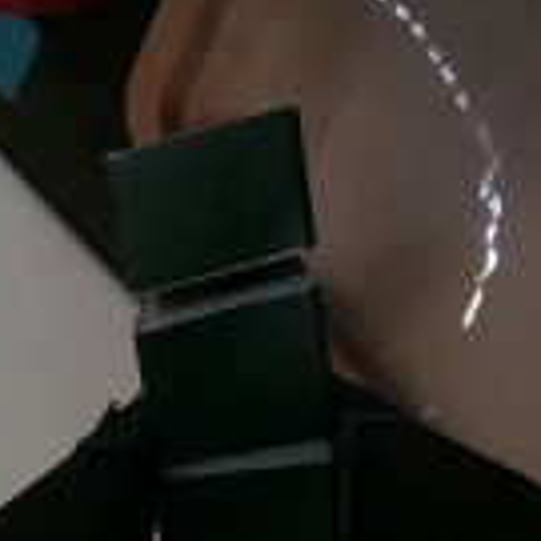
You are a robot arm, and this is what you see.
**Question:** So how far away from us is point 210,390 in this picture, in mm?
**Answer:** 112

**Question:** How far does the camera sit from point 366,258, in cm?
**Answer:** 22.8

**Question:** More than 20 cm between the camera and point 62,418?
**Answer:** Yes

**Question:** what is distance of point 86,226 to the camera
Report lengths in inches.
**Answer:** 9.4

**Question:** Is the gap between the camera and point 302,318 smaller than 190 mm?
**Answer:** Yes

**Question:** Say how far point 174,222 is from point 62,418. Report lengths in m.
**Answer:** 0.159

